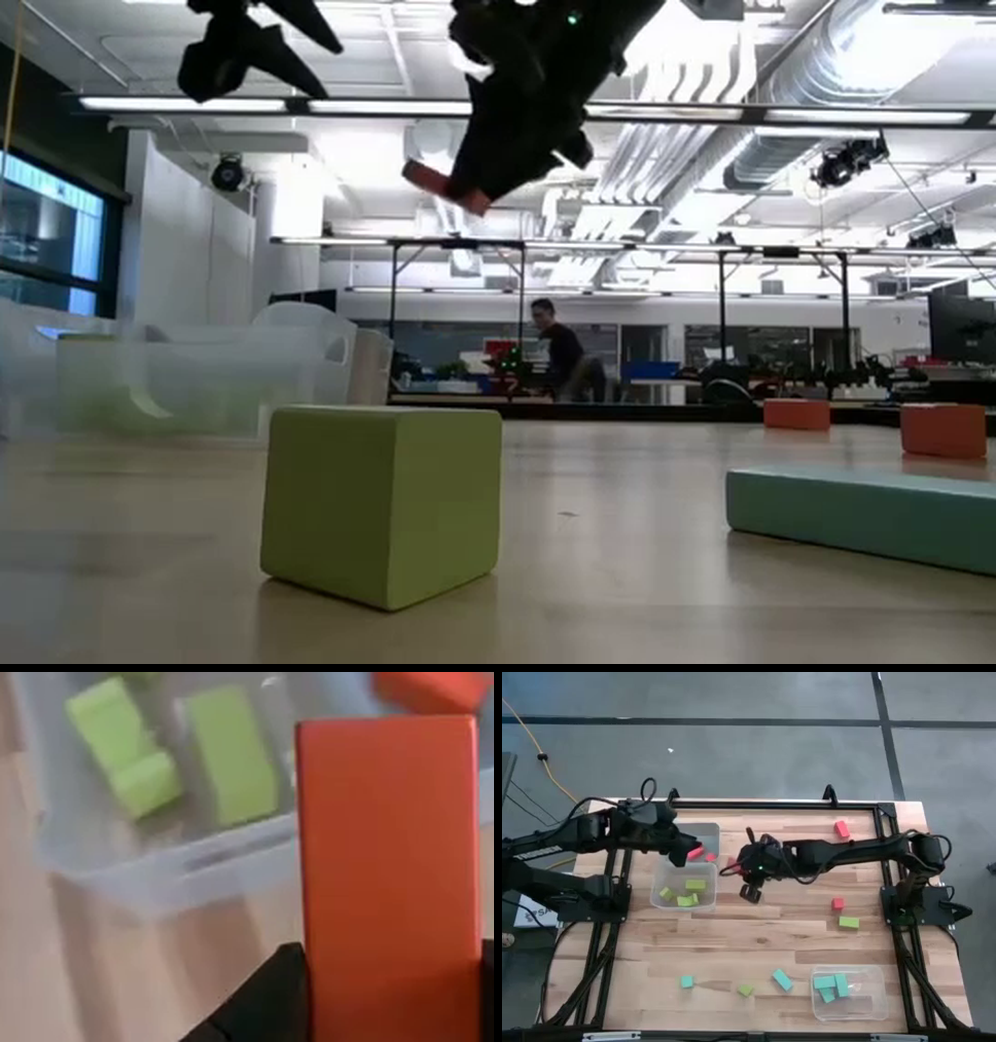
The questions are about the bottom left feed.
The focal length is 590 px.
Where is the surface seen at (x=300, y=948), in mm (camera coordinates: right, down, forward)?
(10, 16, 103)

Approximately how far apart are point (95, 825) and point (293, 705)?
5.09 inches

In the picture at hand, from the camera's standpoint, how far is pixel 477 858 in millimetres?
91

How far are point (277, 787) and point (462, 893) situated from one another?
0.770ft

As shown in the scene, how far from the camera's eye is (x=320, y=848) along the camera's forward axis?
9.4 centimetres

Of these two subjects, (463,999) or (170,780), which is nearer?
(463,999)

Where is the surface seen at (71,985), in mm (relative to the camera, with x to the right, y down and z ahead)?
(-79, 59, 285)

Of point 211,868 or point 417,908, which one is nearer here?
point 417,908

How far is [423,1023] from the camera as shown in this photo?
9.3 centimetres

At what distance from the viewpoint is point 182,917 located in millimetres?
294

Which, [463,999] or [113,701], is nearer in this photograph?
[463,999]

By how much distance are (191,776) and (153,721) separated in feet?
0.14

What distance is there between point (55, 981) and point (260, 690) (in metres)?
0.19

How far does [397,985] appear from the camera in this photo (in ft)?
0.30

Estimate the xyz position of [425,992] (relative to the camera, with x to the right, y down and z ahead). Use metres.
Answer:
(0.029, 0.022, 0.092)

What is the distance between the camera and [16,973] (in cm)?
29.0

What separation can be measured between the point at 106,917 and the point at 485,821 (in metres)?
0.20

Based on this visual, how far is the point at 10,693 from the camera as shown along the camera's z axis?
360 mm

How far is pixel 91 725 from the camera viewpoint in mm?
308

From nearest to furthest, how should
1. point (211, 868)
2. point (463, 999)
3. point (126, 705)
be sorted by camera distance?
1. point (463, 999)
2. point (211, 868)
3. point (126, 705)

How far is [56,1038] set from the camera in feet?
0.90

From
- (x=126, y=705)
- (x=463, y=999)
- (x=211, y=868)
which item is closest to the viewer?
(x=463, y=999)

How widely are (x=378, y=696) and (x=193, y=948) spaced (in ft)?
0.58
